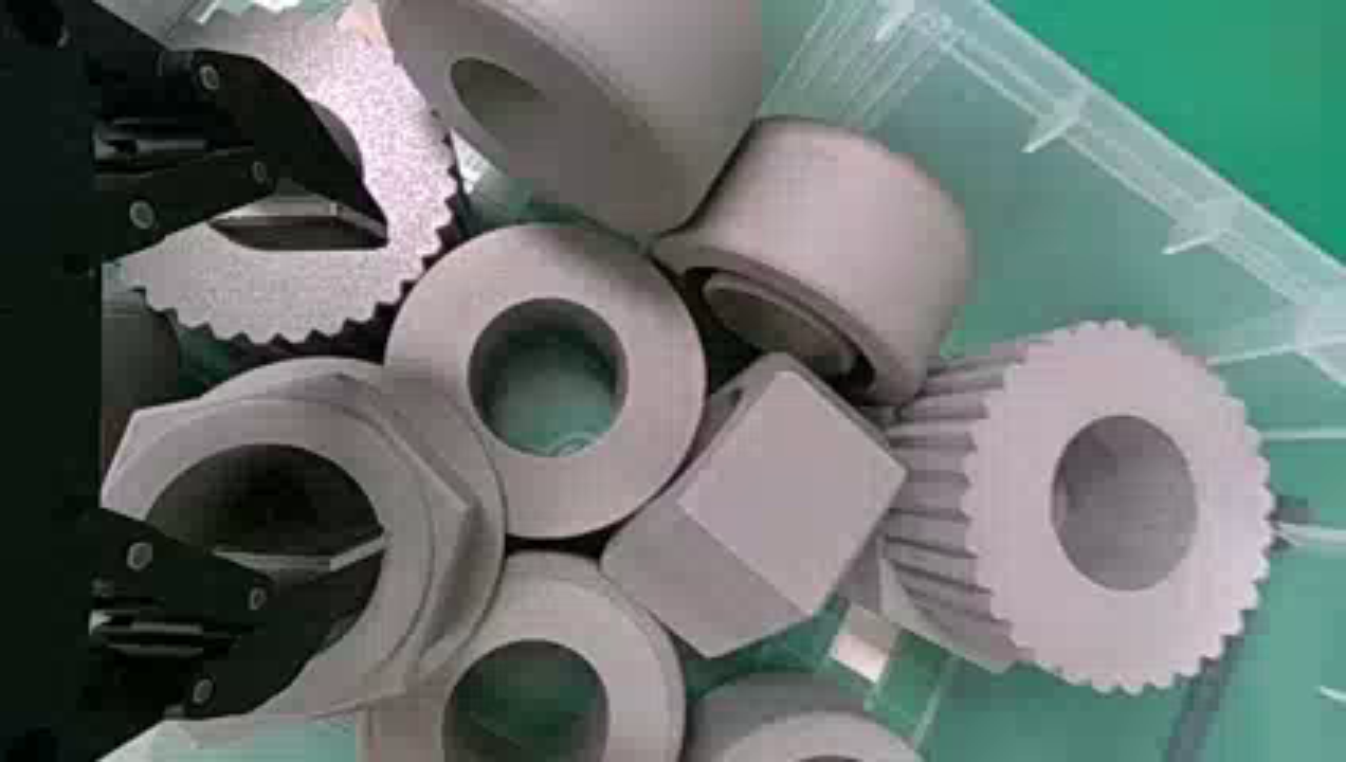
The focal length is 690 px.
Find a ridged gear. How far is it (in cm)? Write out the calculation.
Location: (1119, 627)
Edge pixels: (1077, 328), (1077, 681)
Apparent size = 681 - 328 = 353 px
Physical size ≈ 9.8 cm
Distance = focal length × physical size / apparent size = 690 × 9.8 / 353 = 19.2 cm
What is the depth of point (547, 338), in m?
0.269
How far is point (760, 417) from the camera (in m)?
0.189
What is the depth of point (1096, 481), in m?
0.232
